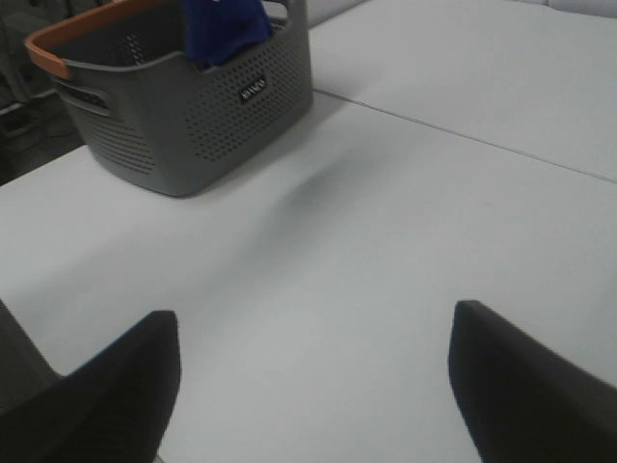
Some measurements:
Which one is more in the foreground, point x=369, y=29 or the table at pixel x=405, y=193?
I'd say the table at pixel x=405, y=193.
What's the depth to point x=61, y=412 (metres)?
I'd estimate 0.075 m.
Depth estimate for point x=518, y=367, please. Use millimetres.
Roughly 87 mm.
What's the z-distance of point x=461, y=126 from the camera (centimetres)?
About 74.9 cm.
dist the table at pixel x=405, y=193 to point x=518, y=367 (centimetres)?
roughly 56.2 cm
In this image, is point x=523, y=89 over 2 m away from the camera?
No
